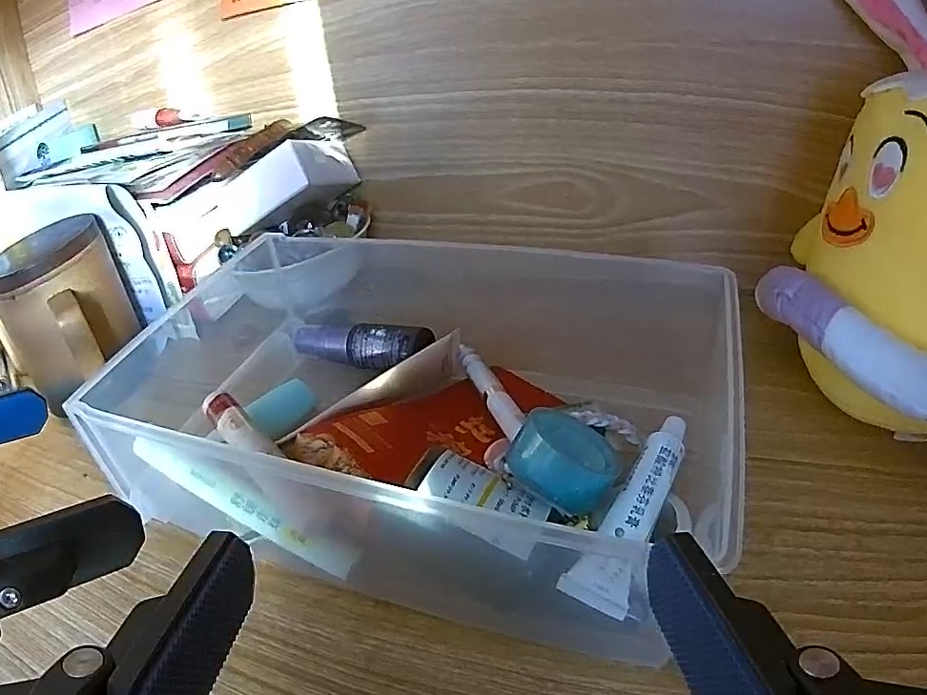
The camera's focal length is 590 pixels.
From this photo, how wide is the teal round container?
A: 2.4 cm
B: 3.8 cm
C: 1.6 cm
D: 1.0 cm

B

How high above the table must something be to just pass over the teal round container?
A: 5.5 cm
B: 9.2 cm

A

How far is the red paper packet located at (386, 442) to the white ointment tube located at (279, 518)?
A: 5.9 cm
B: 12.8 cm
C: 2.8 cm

A

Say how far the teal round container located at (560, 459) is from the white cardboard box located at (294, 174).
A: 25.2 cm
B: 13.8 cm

A

